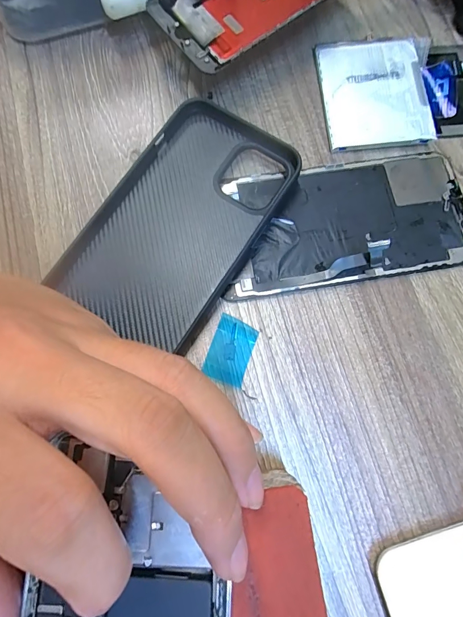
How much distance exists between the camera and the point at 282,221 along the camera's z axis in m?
0.205

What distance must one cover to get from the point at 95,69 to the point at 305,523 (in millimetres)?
281

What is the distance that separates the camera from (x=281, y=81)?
229 mm

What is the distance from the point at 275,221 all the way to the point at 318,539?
6.62 inches

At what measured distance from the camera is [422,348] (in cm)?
19.4

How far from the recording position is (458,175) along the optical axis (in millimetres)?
217

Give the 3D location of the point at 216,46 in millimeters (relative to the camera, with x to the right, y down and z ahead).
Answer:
(-8, -146, 195)

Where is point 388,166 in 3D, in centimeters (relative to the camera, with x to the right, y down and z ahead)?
(9.7, -8.8, 21.6)

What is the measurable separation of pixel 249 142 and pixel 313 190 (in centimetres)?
4.7

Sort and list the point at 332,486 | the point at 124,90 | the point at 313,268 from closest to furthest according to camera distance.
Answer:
the point at 332,486, the point at 313,268, the point at 124,90

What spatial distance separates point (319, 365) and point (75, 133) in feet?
0.662

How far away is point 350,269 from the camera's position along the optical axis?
0.194 metres

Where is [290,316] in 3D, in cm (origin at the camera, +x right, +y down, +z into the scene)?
(3.3, 0.4, 19.6)

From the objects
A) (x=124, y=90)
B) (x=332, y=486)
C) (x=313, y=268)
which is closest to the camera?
(x=332, y=486)

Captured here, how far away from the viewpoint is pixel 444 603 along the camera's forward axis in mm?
160

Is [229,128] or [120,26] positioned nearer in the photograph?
[229,128]

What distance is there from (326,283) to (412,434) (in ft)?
0.298

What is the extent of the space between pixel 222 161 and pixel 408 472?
0.646 ft

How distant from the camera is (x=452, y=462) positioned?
0.180m

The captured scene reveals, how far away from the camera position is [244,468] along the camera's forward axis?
0.121 m

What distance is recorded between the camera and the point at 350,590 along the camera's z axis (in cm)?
16.6

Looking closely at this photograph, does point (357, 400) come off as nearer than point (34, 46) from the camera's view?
Yes

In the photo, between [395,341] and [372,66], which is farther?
[372,66]
